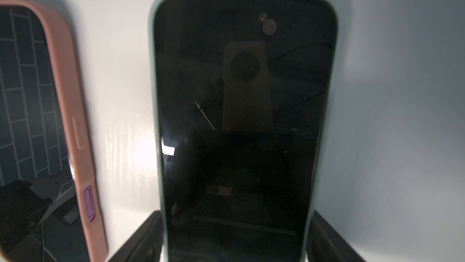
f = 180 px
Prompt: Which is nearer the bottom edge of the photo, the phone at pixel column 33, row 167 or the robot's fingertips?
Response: The robot's fingertips

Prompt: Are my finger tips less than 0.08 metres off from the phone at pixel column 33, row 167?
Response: No

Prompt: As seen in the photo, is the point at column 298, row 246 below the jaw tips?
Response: Yes

